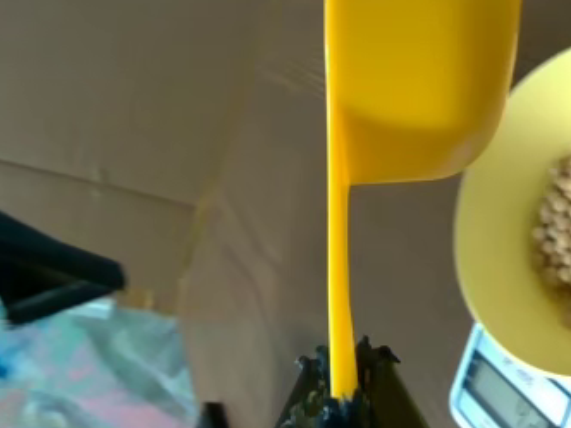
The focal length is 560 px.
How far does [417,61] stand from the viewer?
3.67 inches

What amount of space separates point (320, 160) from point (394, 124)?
49.8cm

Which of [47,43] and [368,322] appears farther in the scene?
[47,43]

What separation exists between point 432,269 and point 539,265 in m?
0.148

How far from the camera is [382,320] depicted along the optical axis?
42.0 cm

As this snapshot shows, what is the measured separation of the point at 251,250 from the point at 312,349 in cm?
23.1

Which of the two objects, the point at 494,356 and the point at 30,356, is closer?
the point at 494,356

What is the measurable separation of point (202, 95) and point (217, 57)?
67 millimetres

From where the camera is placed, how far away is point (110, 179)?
943 mm

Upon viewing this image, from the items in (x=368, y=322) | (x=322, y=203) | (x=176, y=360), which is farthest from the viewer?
(x=176, y=360)

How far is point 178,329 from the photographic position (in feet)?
3.183

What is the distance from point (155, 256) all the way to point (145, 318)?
12.2cm

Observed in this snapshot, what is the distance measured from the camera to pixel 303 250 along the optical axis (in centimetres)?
58.0

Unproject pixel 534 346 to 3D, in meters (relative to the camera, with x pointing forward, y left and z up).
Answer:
(0.199, -0.092, -0.049)

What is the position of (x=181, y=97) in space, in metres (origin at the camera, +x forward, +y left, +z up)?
(0.925, 0.167, 0.192)

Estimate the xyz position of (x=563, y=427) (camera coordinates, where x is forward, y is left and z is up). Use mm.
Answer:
(239, -123, -95)

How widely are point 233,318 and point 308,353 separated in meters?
0.228

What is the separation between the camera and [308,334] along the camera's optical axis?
20.68 inches

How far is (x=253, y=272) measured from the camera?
0.694 meters

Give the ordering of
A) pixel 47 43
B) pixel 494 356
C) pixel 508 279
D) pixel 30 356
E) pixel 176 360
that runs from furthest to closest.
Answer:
pixel 176 360, pixel 30 356, pixel 47 43, pixel 494 356, pixel 508 279

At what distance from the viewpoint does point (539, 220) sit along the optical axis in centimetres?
23.8

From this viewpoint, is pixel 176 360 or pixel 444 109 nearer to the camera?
pixel 444 109

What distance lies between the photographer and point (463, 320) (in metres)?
0.339
